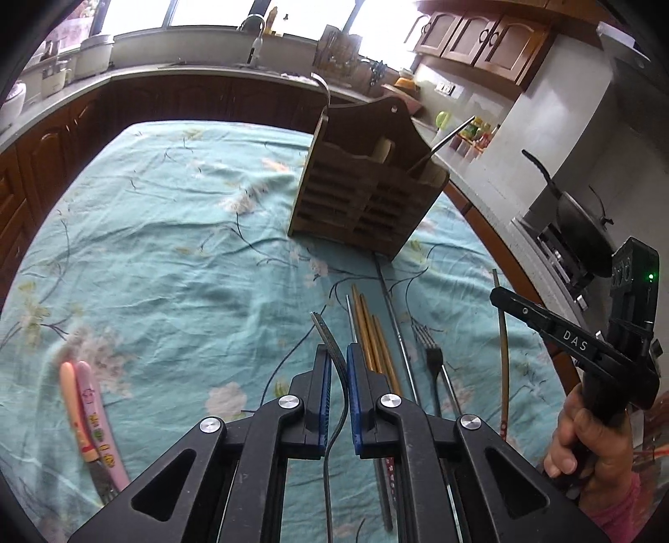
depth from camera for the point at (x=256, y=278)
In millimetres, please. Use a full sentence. In camera coordinates, the point at (x=256, y=278) has a depth of 254 mm.
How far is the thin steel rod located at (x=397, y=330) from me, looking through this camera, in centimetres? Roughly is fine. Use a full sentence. The depth of the thin steel rod located at (x=397, y=330) is 28 cm.
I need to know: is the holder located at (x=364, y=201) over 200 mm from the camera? yes
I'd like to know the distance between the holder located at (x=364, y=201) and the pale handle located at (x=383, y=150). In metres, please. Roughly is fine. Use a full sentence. A string stretched from the holder located at (x=364, y=201) to the pale handle located at (x=383, y=150) would measure 0.06 m.
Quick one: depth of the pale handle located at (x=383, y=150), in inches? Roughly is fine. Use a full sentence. Seen from the camera, the pale handle located at (x=383, y=150) lies at a depth of 10 in.
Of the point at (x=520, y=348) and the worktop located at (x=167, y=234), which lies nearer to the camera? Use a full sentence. Weighing the point at (x=520, y=348) against the worktop located at (x=167, y=234) for camera distance, the nearer is the worktop located at (x=167, y=234).
